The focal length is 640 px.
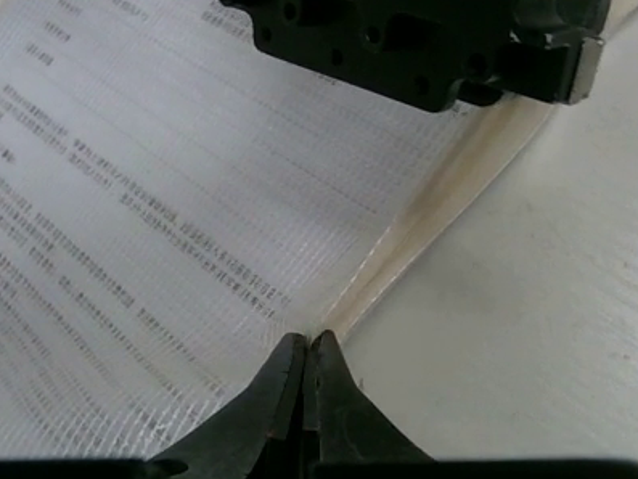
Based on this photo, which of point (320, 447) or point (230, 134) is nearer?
point (320, 447)

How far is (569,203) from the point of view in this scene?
0.161m

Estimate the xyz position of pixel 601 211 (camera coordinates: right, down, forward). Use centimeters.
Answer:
(7.1, -0.7, 15.8)

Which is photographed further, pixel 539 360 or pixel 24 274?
pixel 24 274

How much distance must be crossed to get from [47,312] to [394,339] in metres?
0.121

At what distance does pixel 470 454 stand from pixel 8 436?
14.8 cm

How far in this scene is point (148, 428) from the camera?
18.7 cm

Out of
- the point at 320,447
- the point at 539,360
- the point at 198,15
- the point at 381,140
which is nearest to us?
the point at 320,447

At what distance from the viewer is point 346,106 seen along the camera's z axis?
0.192 m

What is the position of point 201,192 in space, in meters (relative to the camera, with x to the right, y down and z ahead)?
(-0.037, -0.015, 0.204)

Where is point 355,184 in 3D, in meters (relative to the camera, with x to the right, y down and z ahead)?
(0.011, -0.016, 0.183)

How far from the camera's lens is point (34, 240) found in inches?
8.90

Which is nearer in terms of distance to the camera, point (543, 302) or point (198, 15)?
point (543, 302)

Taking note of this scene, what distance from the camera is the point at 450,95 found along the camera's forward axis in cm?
9.9

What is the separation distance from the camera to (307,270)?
182 millimetres

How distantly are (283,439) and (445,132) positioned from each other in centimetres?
11.4

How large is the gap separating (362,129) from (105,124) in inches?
3.89

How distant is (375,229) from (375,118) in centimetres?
3.4

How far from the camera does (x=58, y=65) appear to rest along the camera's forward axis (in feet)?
0.815

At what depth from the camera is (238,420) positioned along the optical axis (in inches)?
3.63

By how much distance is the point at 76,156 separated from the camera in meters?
0.230

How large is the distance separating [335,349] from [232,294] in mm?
66

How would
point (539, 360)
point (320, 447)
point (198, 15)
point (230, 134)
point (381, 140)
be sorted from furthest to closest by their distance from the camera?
point (198, 15), point (230, 134), point (381, 140), point (539, 360), point (320, 447)
